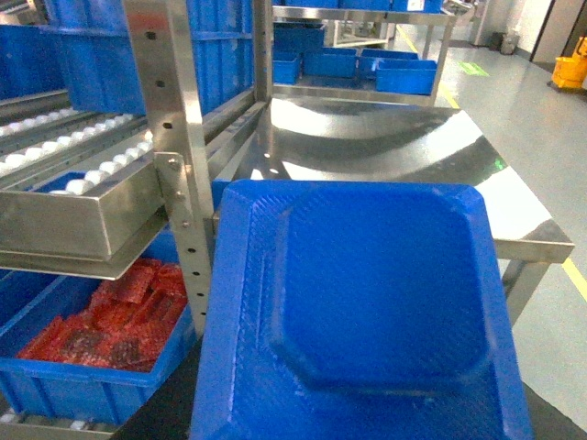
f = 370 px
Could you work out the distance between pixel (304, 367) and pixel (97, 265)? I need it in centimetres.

Around 42.1 cm.

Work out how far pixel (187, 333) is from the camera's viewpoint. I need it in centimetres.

Around 77.1 cm.

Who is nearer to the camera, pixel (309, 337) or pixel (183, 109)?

Pixel (309, 337).

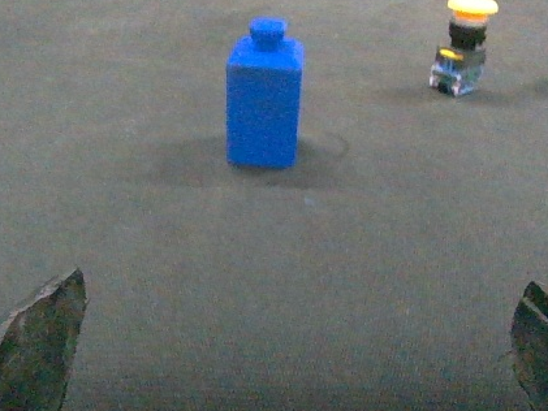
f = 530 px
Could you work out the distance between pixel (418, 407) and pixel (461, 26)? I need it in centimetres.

Around 33.4 cm.

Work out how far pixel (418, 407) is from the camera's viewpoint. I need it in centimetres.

Around 22.2 cm.

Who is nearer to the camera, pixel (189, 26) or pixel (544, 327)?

Pixel (544, 327).

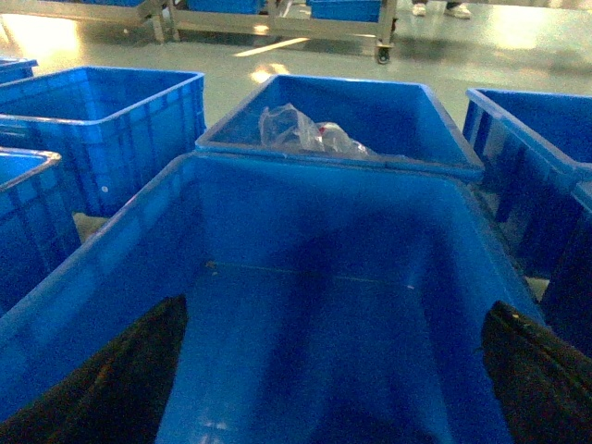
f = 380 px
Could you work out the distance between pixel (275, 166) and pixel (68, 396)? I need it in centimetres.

Around 38.4 cm.

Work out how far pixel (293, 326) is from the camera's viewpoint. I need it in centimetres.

Around 43.0 cm.

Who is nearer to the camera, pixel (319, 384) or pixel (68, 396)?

Pixel (68, 396).

